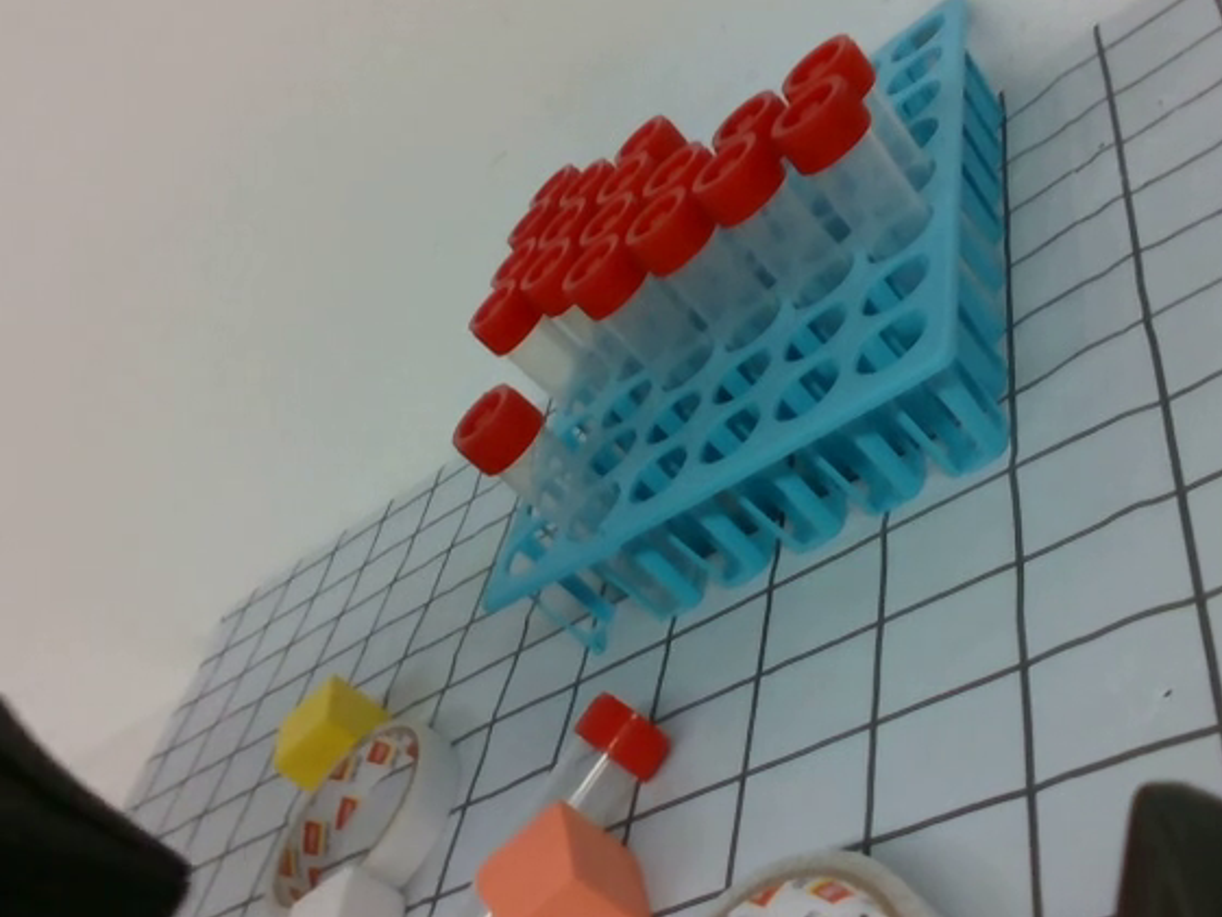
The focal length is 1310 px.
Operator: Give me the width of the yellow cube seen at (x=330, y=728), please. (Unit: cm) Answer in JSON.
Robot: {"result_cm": 4.7}
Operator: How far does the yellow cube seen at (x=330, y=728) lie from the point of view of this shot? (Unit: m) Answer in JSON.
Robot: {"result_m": 0.555}
